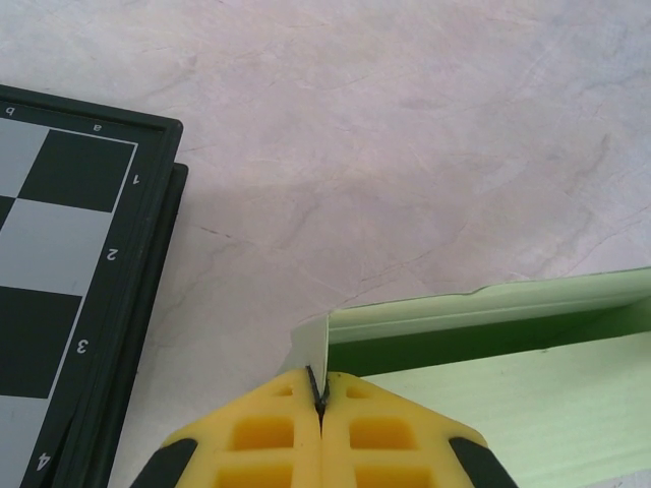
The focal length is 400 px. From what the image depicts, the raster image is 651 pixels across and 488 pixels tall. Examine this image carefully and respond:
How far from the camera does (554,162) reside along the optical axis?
32.0cm

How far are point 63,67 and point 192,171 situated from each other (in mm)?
114

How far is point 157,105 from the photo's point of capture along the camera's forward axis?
26.0cm

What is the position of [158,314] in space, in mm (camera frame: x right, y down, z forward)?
(-83, 36, 205)

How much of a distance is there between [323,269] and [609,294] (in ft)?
0.459

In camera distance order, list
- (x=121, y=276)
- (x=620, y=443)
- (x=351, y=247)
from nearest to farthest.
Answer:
(x=620, y=443), (x=121, y=276), (x=351, y=247)

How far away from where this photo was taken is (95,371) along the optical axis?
0.496 ft

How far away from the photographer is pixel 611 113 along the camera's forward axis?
366 millimetres

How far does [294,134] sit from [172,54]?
0.348 ft

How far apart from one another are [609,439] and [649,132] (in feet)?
1.195

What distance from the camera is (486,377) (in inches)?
4.60

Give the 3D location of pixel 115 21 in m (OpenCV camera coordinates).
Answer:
(-0.146, -0.160, 0.283)

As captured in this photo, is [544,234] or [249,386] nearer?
[249,386]

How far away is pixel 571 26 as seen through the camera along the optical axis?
16.34 inches

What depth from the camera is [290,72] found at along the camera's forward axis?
0.980ft

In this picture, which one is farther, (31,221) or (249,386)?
(249,386)

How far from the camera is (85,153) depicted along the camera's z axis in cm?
19.0

